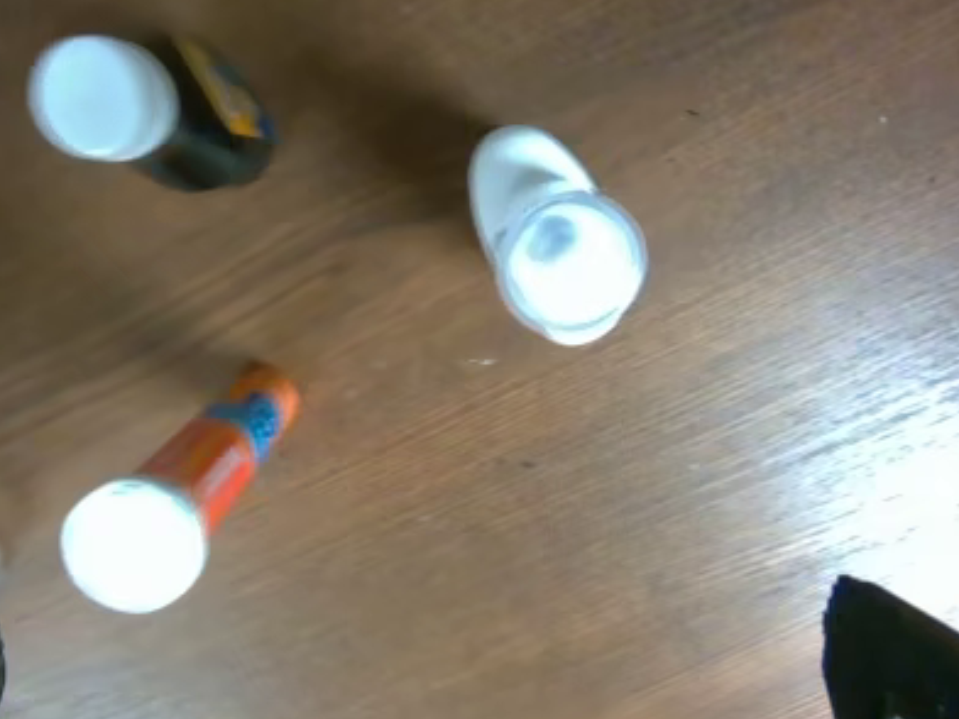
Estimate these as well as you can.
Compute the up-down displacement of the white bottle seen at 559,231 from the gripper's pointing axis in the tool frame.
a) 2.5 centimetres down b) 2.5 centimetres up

b)

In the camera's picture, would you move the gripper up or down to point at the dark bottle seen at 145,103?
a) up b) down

a)

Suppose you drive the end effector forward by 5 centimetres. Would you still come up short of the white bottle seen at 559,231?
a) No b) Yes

b)

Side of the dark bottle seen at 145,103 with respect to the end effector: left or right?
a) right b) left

b)

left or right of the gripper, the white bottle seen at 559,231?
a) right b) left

a)

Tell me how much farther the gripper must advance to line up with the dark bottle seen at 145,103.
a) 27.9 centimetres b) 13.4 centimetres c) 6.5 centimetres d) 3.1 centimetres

b)

